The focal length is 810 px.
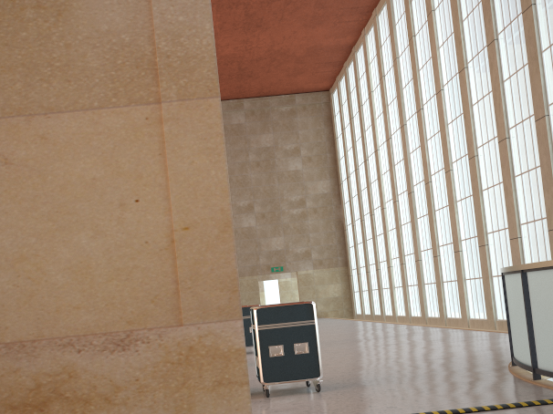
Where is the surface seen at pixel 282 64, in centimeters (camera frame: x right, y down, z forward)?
(36, -951, 5500)

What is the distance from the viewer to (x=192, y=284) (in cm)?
731

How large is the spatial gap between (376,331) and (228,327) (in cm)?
2555

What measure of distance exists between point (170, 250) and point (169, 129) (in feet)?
3.67

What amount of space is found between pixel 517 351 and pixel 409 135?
29.3 meters

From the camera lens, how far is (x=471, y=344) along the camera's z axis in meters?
20.7

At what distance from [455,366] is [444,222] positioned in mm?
22012

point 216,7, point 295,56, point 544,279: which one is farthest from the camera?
point 295,56

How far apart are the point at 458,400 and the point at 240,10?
1421 inches

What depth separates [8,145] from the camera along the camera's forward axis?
7.36m

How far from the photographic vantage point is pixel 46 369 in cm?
711

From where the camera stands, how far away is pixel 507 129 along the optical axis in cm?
2889

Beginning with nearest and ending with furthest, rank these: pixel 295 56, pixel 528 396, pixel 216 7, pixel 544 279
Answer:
pixel 528 396, pixel 544 279, pixel 216 7, pixel 295 56

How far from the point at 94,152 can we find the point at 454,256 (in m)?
29.8

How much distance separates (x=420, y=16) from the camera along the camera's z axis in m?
38.5

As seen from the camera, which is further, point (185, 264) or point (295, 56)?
point (295, 56)

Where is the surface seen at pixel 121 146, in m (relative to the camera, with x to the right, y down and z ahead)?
(-1.43, -0.56, 7.45)

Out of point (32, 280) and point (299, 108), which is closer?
point (32, 280)

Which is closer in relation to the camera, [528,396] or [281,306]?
[528,396]

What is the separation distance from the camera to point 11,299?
7185mm

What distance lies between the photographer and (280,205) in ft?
204

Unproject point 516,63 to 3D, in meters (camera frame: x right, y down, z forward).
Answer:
(7.96, -4.76, 27.87)

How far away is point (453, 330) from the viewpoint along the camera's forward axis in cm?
2758
